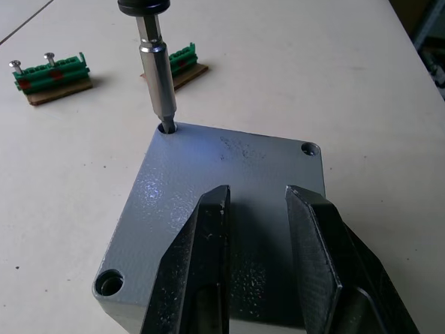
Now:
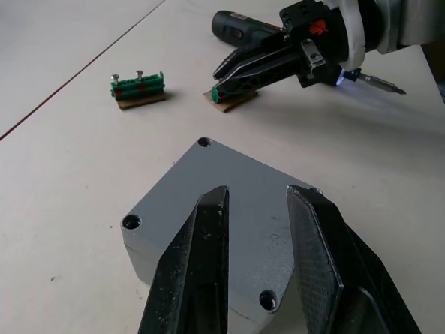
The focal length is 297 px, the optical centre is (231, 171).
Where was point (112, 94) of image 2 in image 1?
[18, 88]
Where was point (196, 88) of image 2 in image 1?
[129, 70]
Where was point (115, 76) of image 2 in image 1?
[16, 62]
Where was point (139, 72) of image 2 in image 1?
[50, 55]
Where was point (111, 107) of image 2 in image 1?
[19, 104]
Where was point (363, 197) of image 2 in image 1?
[346, 180]
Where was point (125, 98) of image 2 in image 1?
[37, 91]
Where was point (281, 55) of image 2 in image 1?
moved
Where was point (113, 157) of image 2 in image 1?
[22, 170]
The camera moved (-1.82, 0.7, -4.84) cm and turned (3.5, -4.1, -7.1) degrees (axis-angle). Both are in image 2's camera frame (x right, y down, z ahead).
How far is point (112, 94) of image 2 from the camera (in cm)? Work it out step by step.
Match in image 1: (18, 88)
Lens distortion: small
Without the rotation = (18, 88) rotated by (-3.5, 4.1, 7.1) degrees = (62, 88)
Parallax in x = 62 − 112 = -50 px
Pixels from centre = 62 − 231 = -169 px
Depth = (focal length × move right − pixels from centre × move ahead) ÷ parallax = (297 × (-1.82) − (-169) × (-4.84)) ÷ (-50) = (-540.54 − 817.96) ÷ (-50) = -1358.5 ÷ (-50) = 27.2 cm
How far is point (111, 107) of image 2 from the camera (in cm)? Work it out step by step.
Match in image 1: (19, 104)
Lens distortion: small
Without the rotation = (19, 104) rotated by (-3.5, 4.1, 7.1) degrees = (60, 103)
Parallax in x = 60 − 111 = -51 px
Pixels from centre = 60 − 231 = -171 px
Depth = (focal length × move right − pixels from centre × move ahead) ÷ parallax = (297 × (-1.82) − (-171) × (-4.84)) ÷ (-51) = (-540.54 − 827.64) ÷ (-51) = -1368.18 ÷ (-51) = 26.8 cm
